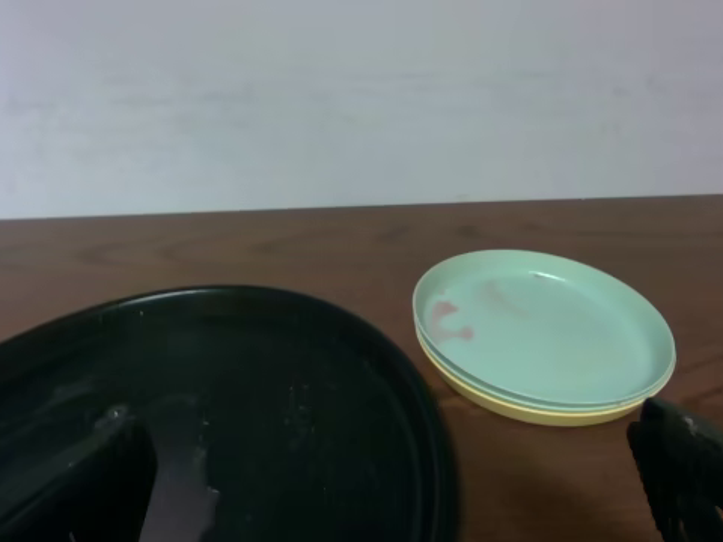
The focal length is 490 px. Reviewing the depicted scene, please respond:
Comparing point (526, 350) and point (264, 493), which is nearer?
point (264, 493)

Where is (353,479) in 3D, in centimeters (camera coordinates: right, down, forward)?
(-0.4, 11.9, 27.8)

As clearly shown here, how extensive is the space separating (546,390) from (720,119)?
478 millimetres

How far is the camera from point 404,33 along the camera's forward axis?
0.52 meters

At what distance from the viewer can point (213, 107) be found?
55.7 centimetres

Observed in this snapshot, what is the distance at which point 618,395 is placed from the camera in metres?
0.31

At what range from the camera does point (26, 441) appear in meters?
0.31

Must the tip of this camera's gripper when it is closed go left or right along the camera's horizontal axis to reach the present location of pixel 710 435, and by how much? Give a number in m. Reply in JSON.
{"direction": "right", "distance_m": 0.048}

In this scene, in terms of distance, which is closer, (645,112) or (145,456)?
(145,456)

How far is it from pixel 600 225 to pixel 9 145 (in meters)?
0.69

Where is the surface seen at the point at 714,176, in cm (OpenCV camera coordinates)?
(45.5, -12.1, 60.6)

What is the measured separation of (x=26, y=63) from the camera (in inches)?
21.03

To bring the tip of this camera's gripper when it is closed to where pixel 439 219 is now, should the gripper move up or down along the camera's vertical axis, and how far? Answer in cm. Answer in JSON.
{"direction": "up", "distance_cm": 9.6}

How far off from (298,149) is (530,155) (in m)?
0.28

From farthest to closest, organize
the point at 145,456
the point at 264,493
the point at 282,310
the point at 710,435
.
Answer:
the point at 282,310
the point at 264,493
the point at 145,456
the point at 710,435

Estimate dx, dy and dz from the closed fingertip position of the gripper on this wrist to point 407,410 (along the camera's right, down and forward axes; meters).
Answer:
(0.026, 0.055, 0.218)

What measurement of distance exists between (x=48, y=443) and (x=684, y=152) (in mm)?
709

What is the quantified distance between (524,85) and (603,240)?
19.8 cm

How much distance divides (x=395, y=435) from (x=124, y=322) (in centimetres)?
24.7

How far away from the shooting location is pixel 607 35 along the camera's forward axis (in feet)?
1.72

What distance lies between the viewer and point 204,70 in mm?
536

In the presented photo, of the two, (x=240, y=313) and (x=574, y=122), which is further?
(x=574, y=122)

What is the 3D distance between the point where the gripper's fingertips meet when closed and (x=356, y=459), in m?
0.21

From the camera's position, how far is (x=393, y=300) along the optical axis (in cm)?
43.7

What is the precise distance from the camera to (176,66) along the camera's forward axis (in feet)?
1.75

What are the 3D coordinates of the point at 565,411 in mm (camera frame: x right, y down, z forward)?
(123, 85, 290)

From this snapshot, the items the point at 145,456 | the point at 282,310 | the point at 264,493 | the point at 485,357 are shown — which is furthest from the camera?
the point at 282,310
